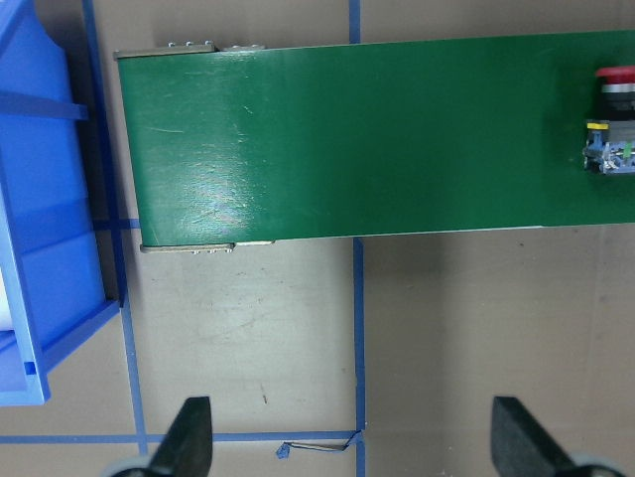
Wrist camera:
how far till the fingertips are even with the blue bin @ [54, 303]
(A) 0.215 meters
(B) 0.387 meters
(A) 0.215 meters

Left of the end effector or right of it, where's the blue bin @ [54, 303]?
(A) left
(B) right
(A) left

